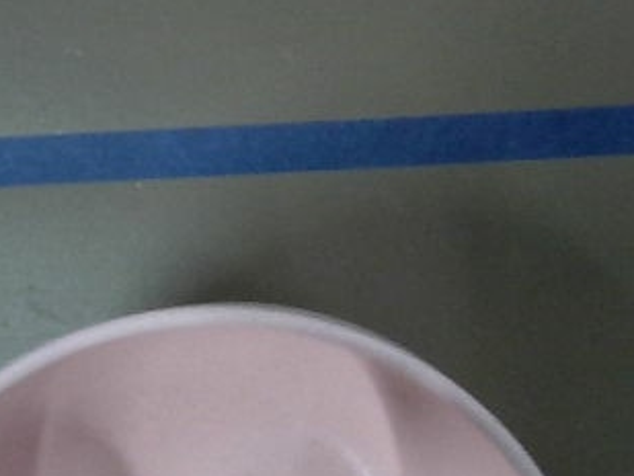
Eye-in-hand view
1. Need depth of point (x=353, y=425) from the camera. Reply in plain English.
Somewhere near 199 mm.
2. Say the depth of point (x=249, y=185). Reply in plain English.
199 mm or so.
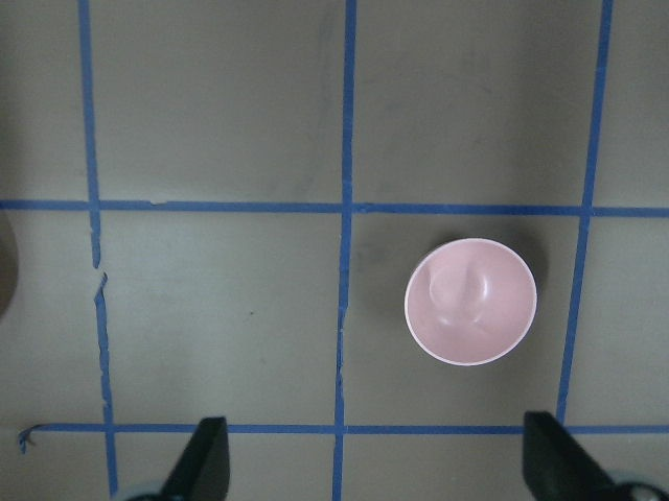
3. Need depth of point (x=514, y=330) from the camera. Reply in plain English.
Somewhere near 456 mm.
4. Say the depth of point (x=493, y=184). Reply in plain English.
469 mm or so.
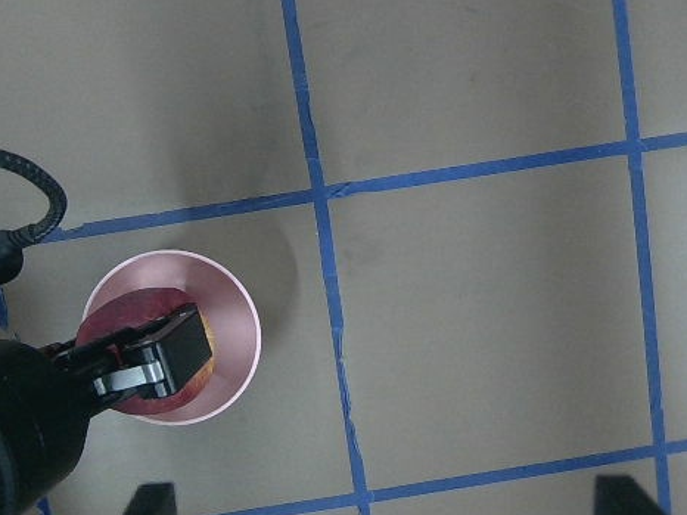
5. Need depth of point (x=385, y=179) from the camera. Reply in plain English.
Somewhere near 501 mm.
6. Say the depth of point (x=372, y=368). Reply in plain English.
521 mm or so.
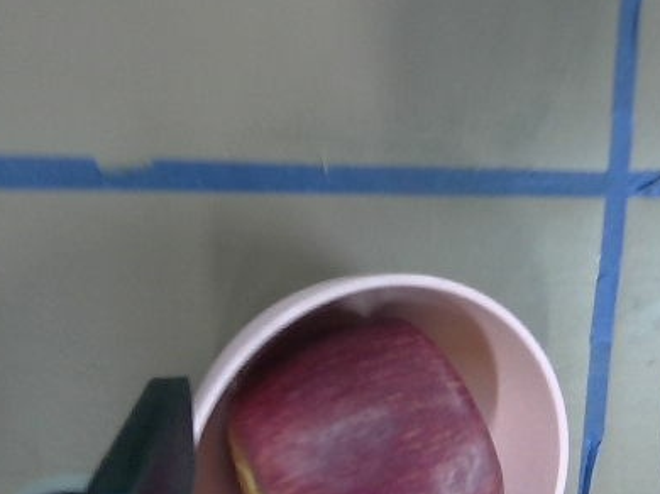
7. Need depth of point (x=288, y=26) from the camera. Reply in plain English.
Somewhere near 250 mm.
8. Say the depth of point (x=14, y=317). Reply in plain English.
242 mm or so.
